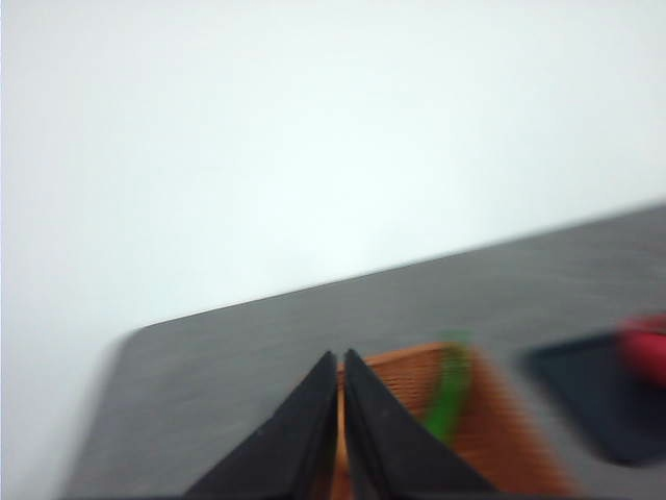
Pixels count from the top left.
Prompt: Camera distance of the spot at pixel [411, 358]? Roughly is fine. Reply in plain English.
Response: Approximately 51 centimeters.

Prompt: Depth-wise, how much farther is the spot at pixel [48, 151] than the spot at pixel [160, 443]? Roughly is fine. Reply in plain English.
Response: 11 centimeters.

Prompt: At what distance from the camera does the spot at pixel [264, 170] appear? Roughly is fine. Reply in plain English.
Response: 72 centimeters or so.

